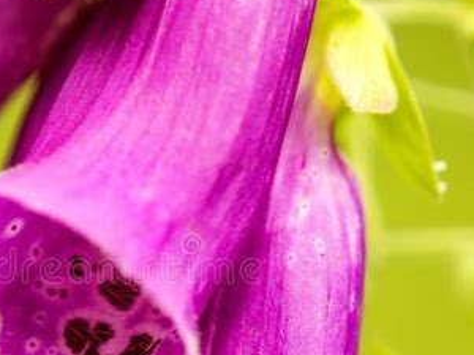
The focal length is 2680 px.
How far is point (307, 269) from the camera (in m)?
0.19
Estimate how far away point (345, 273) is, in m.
0.19
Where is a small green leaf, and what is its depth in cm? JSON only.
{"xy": [408, 133], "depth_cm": 19.6}
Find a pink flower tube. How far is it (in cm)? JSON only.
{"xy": [146, 163], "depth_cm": 18.3}
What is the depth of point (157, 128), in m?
0.18
